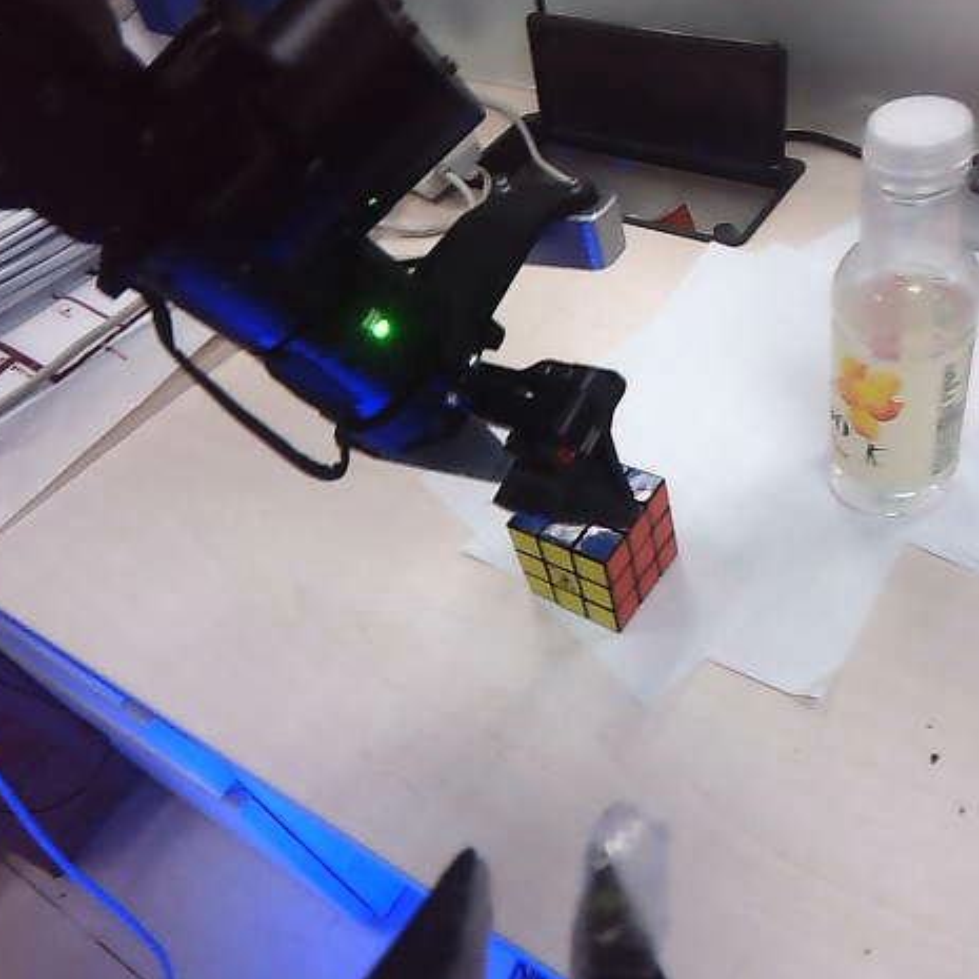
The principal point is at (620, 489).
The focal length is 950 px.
Using the camera axes x right, y down, z forward, what are the x, y, z coordinates of the bottle in centimeters?
Answer:
(12.0, -8.5, 39.7)
